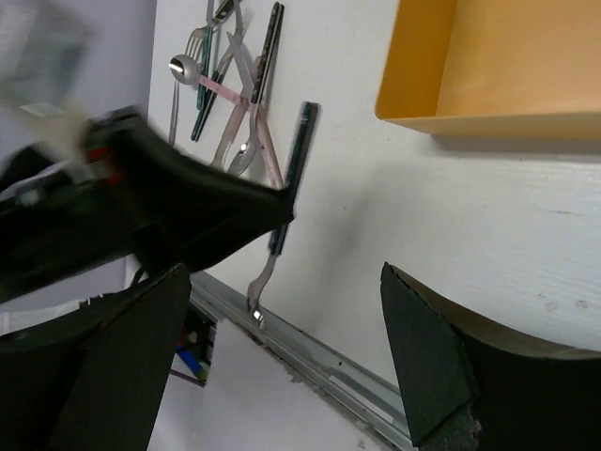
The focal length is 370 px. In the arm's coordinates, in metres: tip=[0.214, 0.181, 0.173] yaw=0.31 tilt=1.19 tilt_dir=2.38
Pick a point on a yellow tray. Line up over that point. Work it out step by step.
Yellow tray: pixel (479, 68)
Going straight down, the gripper lands at: (471, 266)
Error right in the picture ≈ 0.012 m
Error up in the picture ≈ 0.135 m
Picture right, in the arm's axes = (cos(yaw), sin(yaw)) = (cos(0.31), sin(0.31)) = (0.952, 0.305)
Picture up, in the arm's axes = (-sin(yaw), cos(yaw)) = (-0.305, 0.952)
Move = error right · picture right + error up · picture up = 0.012 · (0.952, 0.305) + 0.135 · (-0.305, 0.952) = (-0.030, 0.132) m
New position = tip + move = (0.214, 0.181) + (-0.030, 0.132) = (0.184, 0.313) m
Length of the move = √((-0.030)² + 0.132²) = 0.135 m
Lined up before the move (within 0.02 m)? 0.135 ≥ 0.02, so no
